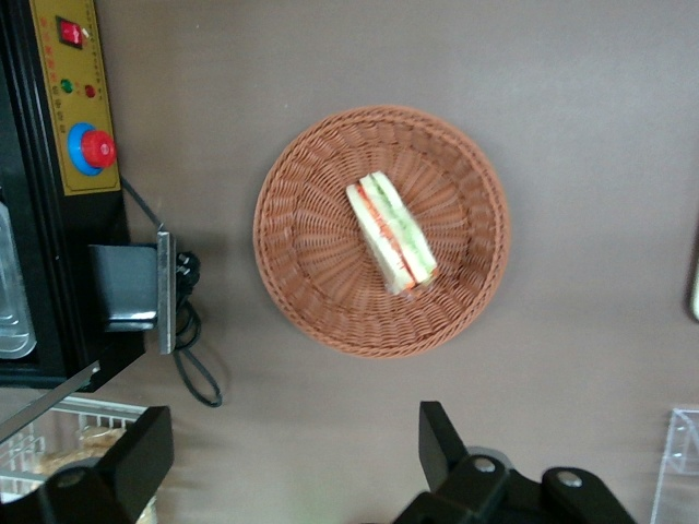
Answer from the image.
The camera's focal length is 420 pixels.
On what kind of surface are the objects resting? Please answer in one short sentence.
The objects are resting on a plain grey surface.
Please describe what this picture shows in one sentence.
The picture shows a sandwich in a round woven basket on a grey surface, with a black machine bearing a yellow control panel at the left, a white basket at the lower left, and black gripper parts along the bottom edge.
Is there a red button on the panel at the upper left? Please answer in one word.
Yes
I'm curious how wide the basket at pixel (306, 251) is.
around 11.4 in
